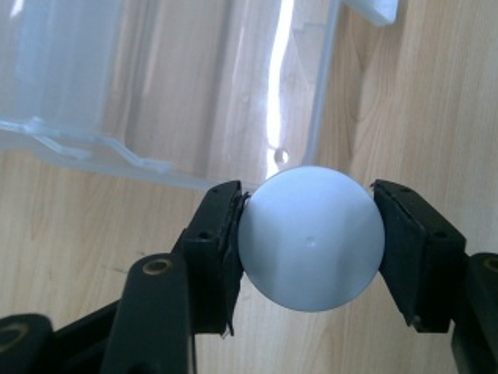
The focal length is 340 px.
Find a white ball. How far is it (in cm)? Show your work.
Pixel: (311, 228)
Edge pixels: (239, 238), (384, 238)
Size in pixels = 384 − 239 = 145 px
Actual size ≈ 3.8 cm
Depth = focal length × actual size ÷ size in pixels = 340 × 3.8 ÷ 145 = 8.9 cm
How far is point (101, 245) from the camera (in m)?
0.316
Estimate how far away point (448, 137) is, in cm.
26.3
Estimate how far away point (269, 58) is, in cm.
28.9
